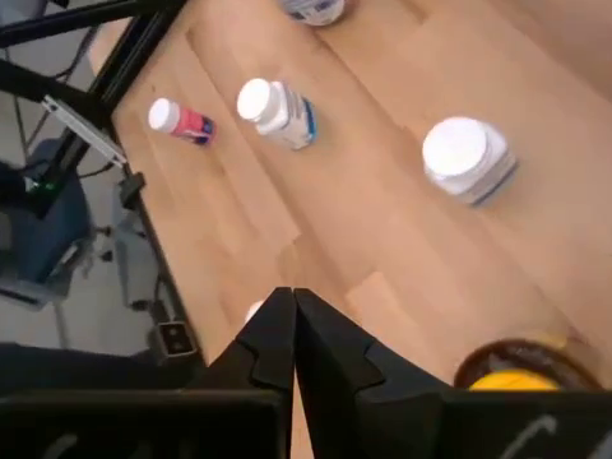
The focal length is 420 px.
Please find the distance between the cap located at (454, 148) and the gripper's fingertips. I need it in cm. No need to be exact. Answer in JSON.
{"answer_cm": 21}
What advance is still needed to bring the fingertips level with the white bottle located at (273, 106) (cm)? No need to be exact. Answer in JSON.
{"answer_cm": 30}
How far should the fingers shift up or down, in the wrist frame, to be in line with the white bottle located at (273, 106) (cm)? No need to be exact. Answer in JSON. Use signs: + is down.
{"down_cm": -3}
